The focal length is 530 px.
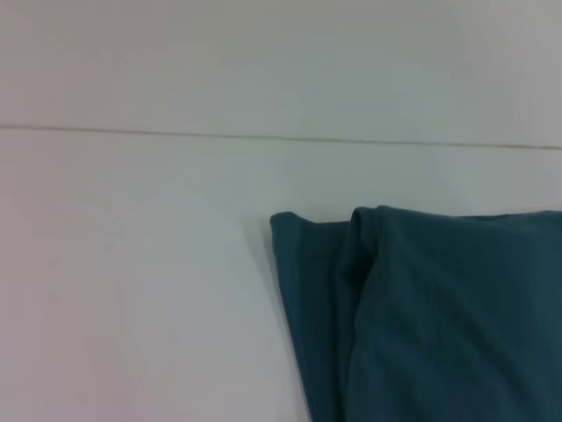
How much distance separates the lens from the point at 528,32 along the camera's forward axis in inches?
19.82

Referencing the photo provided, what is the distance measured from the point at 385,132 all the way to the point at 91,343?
0.753 ft

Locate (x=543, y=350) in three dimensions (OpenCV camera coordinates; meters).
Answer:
(0.132, 0.067, 0.266)

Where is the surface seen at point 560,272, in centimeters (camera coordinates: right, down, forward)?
(16.1, 3.3, 30.5)

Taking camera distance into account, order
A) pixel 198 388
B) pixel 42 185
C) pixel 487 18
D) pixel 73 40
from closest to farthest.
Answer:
pixel 198 388
pixel 42 185
pixel 73 40
pixel 487 18

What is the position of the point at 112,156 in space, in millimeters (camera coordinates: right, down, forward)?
(-88, -31, 291)

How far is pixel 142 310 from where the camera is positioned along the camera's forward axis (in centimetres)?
23.7

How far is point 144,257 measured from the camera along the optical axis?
0.837 feet

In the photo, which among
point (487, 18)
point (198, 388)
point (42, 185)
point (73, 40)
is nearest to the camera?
point (198, 388)

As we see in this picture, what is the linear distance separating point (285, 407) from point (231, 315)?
4.7 cm

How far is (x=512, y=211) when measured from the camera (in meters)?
0.337

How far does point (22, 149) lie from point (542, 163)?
1.089 ft

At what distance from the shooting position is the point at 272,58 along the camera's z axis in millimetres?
384

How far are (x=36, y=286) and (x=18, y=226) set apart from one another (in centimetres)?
3.4

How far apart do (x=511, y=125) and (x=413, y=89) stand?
77 mm

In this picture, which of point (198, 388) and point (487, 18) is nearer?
point (198, 388)

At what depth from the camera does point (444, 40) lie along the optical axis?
45.9 centimetres

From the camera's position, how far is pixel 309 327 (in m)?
0.242

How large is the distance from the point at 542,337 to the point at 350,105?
188 mm

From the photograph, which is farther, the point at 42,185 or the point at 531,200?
the point at 531,200

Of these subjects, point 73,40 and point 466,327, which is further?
point 73,40

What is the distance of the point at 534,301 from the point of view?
0.930ft

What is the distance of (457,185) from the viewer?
1.118 feet
